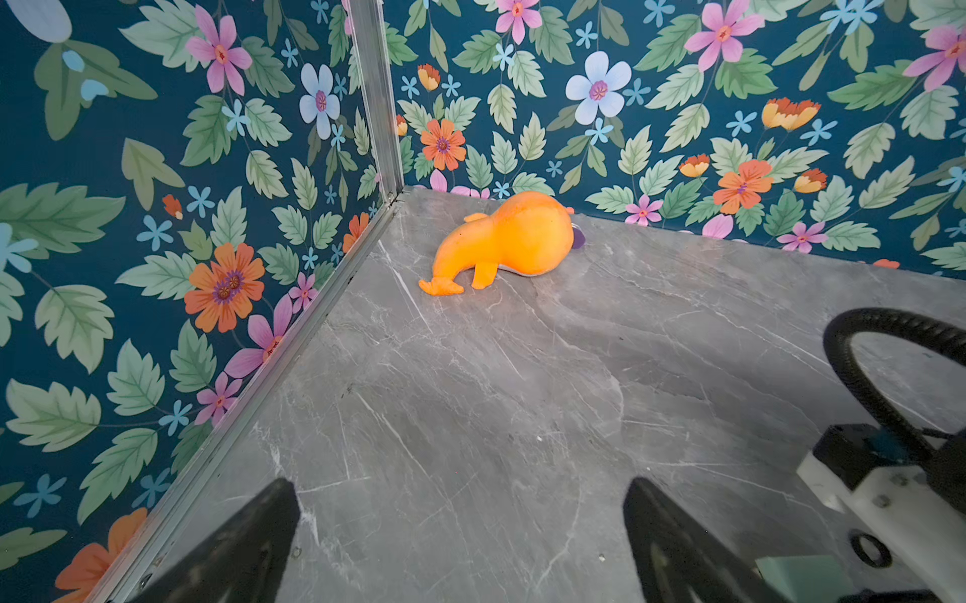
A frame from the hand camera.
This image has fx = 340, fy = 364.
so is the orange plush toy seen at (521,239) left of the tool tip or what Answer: no
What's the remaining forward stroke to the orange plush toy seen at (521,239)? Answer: 37.4 centimeters or so.
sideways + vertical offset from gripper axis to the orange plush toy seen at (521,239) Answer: Move the gripper 7.2 centimeters to the right and 4.6 centimeters down.
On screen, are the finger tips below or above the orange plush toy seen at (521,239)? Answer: In the picture, the finger tips are below the orange plush toy seen at (521,239).
